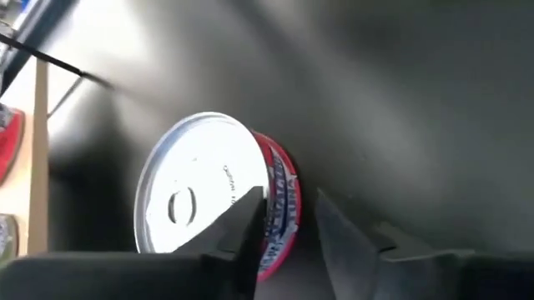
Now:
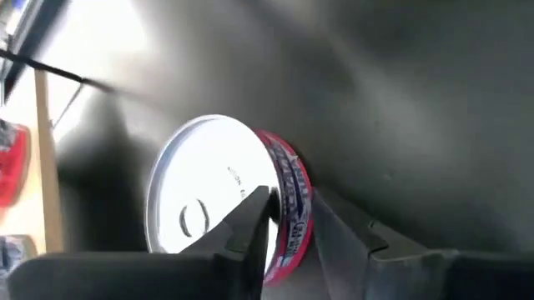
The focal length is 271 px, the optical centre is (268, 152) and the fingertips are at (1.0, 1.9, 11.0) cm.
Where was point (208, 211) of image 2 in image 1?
[195, 200]
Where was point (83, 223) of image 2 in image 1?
[70, 215]
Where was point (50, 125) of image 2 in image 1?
[46, 115]
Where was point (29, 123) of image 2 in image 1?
[25, 110]
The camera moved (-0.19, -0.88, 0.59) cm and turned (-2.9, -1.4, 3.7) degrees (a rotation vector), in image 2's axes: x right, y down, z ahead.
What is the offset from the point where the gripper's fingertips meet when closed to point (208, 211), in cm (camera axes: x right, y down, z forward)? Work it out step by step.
Same point in image 1: (195, 200)
Lens distortion: small
Without the rotation = (195, 200) rotated by (2.9, 1.4, -3.7) degrees = (205, 190)
Disparity in y = 190 − 211 = -21 px
Pixels from centre = 190 − 152 = 38 px
Depth = (focal length × move down − pixels from centre × move ahead) ÷ disparity = (271 × (-0.88) − 38 × 0.59) ÷ (-21) = (-238.48 − 22.42) ÷ (-21) = -260.9 ÷ (-21) = 12.4 cm
Right of the camera = (x − centre x) × depth ÷ focal length = (208 − 268) × 12.4 ÷ 271 = -2.7 cm
Down from the camera = (y − centre y) × depth ÷ focal length = (211 − 152) × 12.4 ÷ 271 = 2.7 cm
From the fingertips = (right, down, depth) − fingertips = (-2.7, 2.7, 12.4) − (1.0, 1.9, 11.0) = (-3.7, 0.8, 1.4) cm
Between the fingers? maybe
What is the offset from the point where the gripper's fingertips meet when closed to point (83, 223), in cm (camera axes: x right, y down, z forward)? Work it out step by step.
Same point in image 1: (70, 215)
Lens distortion: small
Without the rotation = (70, 215) rotated by (2.9, 1.4, -3.7) degrees = (86, 212)
Disparity in y = 212 − 223 = -11 px
Pixels from centre = 212 − 152 = 60 px
Depth = (focal length × move down − pixels from centre × move ahead) ÷ disparity = (271 × (-0.88) − 60 × 0.59) ÷ (-11) = (-238.48 − 35.4) ÷ (-11) = -273.88 ÷ (-11) = 24.9 cm
Right of the camera ≈ -17.2 cm
Down from the camera ≈ 6.6 cm
From the fingertips = (right, down, depth) − fingertips = (-17.2, 6.6, 24.9) − (1.0, 1.9, 11.0) = (-18.2, 4.7, 13.9) cm
Between the fingers? no
